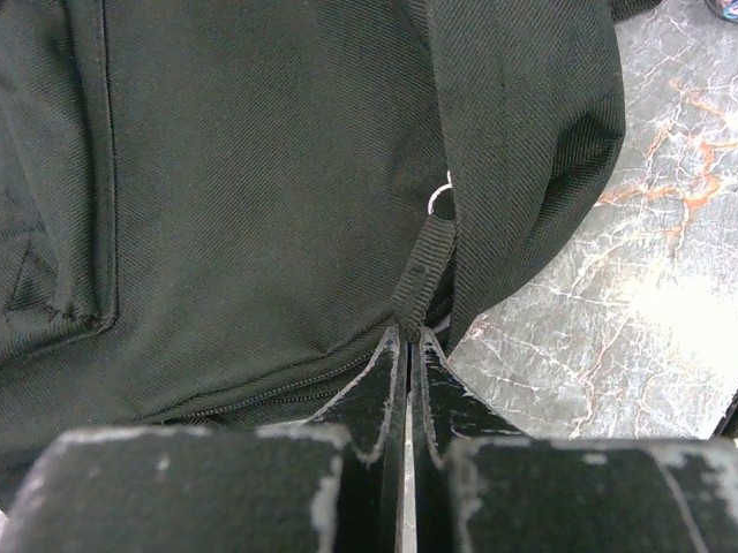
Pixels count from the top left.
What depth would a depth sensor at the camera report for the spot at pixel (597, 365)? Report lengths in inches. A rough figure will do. 7 inches.
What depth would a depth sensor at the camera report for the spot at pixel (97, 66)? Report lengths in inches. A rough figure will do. 8 inches.
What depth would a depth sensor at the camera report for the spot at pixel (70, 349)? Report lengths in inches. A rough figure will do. 7 inches.
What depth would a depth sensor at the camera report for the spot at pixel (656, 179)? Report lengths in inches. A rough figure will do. 7 inches.
